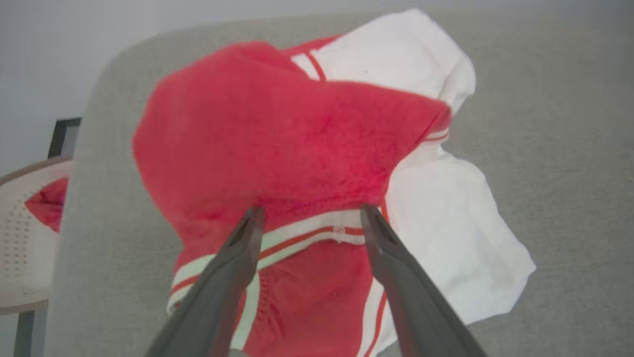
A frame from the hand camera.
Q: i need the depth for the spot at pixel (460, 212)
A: 18.1 centimeters
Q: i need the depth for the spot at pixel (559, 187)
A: 19.3 centimeters
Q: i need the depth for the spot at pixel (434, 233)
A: 17.4 centimeters
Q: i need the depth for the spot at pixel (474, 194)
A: 18.8 centimeters
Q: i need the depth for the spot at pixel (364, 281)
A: 12.3 centimeters
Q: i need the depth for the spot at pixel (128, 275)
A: 18.7 centimeters
